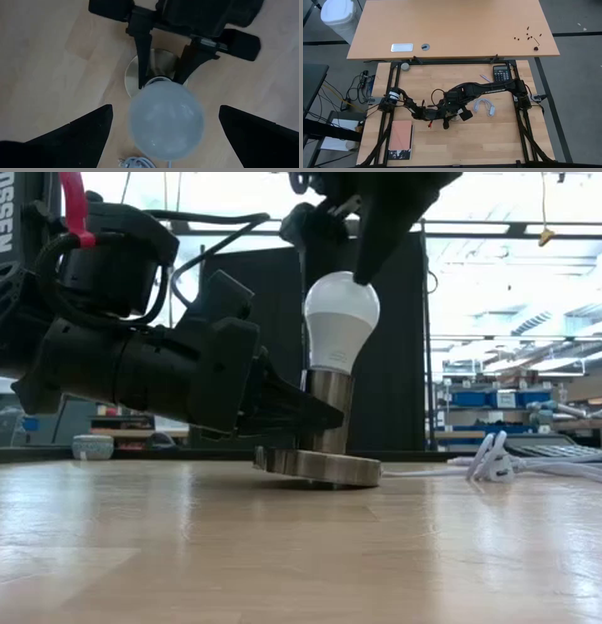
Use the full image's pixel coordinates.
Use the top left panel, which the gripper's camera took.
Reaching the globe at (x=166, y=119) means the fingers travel 0.0 cm to the right, 0.2 cm down and 0.7 cm back.
